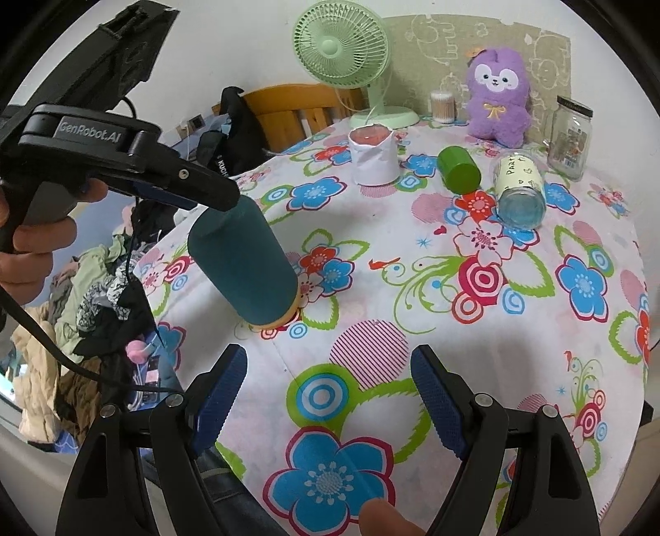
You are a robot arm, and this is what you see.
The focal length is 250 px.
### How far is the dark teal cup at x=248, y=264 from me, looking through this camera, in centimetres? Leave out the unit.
16.9

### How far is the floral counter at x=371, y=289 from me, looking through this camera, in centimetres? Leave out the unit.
22.6

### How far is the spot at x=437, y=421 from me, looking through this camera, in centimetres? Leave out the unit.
7.9

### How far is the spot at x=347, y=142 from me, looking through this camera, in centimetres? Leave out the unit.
46.0

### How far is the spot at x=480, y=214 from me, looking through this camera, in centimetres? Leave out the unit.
25.4

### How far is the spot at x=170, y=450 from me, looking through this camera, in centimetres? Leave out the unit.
4.8

